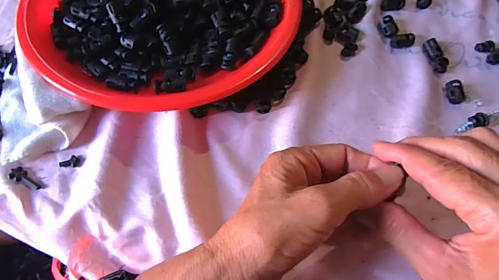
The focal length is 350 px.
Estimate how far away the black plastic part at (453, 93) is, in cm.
31.1
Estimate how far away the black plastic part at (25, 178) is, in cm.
29.1
